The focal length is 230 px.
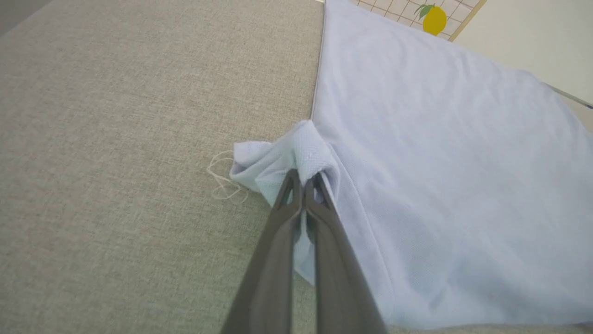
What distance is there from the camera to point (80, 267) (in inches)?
4.65

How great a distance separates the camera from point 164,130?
162mm

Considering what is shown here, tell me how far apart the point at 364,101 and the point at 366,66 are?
0.06 meters

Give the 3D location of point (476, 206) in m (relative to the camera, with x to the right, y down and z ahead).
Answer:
(0.153, 0.041, 0.187)

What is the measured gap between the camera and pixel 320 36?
10.16 inches

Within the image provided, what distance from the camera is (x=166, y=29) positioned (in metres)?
0.21

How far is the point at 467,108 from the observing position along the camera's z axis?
25.3cm

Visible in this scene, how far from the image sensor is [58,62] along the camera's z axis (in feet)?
0.58

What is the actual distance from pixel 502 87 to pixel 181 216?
425 mm

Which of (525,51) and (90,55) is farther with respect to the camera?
(525,51)

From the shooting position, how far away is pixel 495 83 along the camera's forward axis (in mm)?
308

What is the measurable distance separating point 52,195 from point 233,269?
12.0 cm

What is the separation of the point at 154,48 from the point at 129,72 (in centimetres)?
3.4

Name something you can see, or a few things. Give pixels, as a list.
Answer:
- loose white thread [223,181]

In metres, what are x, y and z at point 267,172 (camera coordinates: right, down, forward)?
(-0.015, 0.007, 0.115)

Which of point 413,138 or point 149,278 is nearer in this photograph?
point 149,278

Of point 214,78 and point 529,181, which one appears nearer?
point 214,78

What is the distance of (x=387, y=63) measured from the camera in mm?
261
